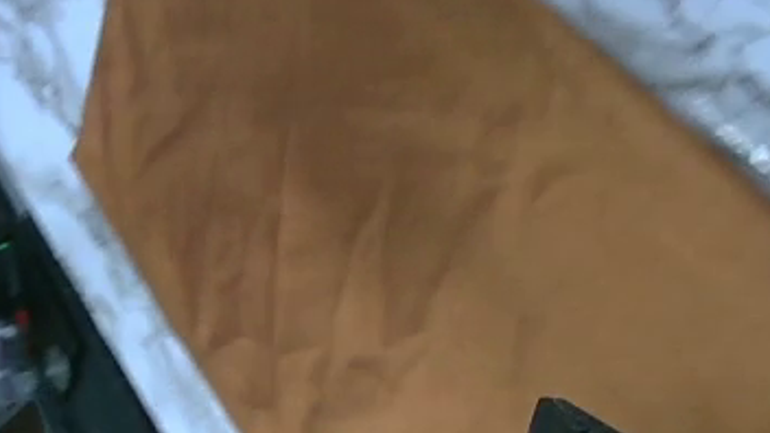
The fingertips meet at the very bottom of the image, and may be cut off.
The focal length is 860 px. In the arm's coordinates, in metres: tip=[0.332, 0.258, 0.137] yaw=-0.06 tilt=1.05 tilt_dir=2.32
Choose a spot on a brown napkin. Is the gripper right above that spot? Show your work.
Brown napkin: pixel (403, 208)
Where the gripper would land: (654, 315)
Gap right in the image ≈ -0.091 m
Gap up in the image ≈ 0.021 m
Image right, in the arm's axes = (cos(yaw), sin(yaw)) = (cos(-0.06), sin(-0.06)) = (0.998, -0.060)
Image up, in the arm's axes = (-sin(yaw), cos(yaw)) = (0.060, 0.998)
Move = gap right × image right + gap up × image up = -0.091 × (0.998, -0.060) + 0.021 × (0.060, 0.998) = (-0.090, 0.026) m
Goal = tip + move = (0.332, 0.258) + (-0.090, 0.026) = (0.242, 0.284) m
Distance to move = √((-0.090)² + 0.026²) = 0.094 m
Lined up (within 0.02 m)? 0.094 ≥ 0.02, so no
